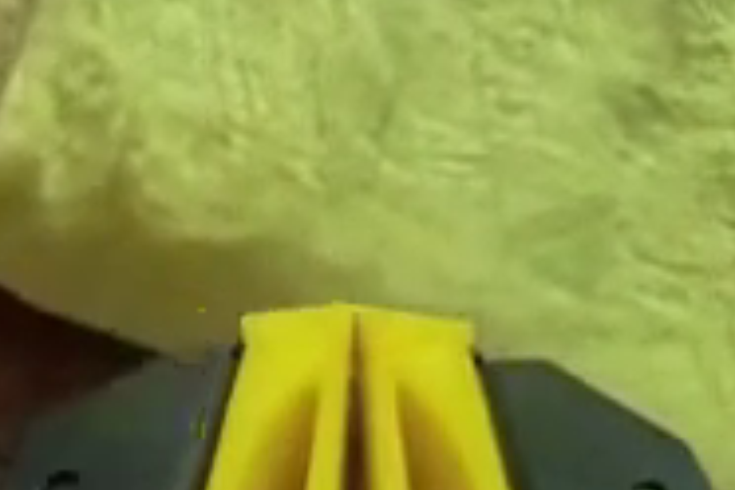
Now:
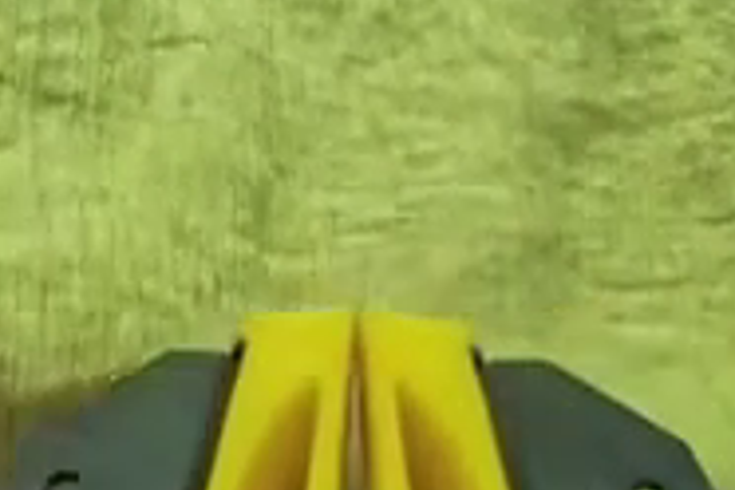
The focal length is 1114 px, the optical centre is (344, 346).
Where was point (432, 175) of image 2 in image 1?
[516, 124]
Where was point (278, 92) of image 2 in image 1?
[406, 12]
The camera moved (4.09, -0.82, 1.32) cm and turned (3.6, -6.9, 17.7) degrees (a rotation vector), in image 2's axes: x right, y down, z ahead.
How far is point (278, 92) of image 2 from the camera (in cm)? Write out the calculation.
Match in image 1: (406, 12)
Lens distortion: small
With the camera's turn undone = (406, 12) rotated by (-3.6, 6.9, -17.7) degrees = (444, 60)
Parallax in x = 444 - 278 = 166 px
Pixels from centre = 444 - 344 = 100 px
Depth = (focal length × move right - pixels from centre × move ahead) / parallax = (1114 × 4.09 - 100 × 1.32) / 166 = (4556.26 - 132) / 166 = 4424.26 / 166 = 26.7 cm
